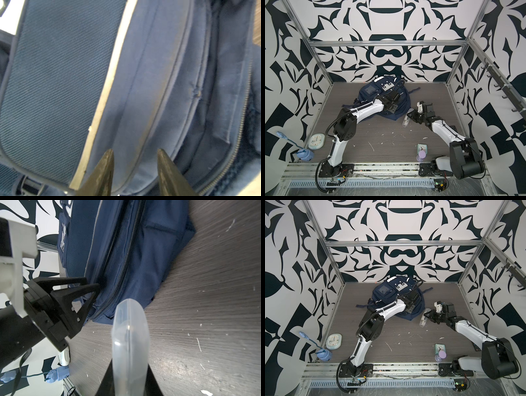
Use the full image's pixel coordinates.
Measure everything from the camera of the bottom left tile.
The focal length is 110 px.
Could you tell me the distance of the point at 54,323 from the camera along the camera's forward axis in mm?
142

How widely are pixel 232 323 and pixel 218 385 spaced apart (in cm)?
7.2

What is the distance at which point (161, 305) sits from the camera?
0.190m

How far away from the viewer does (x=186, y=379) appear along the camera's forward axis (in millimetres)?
161

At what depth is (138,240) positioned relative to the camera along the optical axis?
14.5cm

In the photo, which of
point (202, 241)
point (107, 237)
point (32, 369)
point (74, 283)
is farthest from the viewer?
point (32, 369)

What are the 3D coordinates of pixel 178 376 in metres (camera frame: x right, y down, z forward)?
(0.074, 0.113, 0.171)

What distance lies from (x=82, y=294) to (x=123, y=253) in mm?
80

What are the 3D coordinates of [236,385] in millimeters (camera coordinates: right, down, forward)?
(117, 90, 122)

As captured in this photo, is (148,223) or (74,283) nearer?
(148,223)

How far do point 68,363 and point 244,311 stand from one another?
2.432ft

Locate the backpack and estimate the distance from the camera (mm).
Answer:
[149,249], 140 mm

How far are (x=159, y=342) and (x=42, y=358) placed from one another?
72.8 cm

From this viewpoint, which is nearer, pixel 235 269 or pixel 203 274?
pixel 235 269

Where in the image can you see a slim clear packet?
[130,329]

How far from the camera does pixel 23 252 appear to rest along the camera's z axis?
0.108 metres

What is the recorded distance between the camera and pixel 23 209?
1.598ft

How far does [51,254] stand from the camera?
0.717 metres

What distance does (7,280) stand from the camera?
4.81 inches
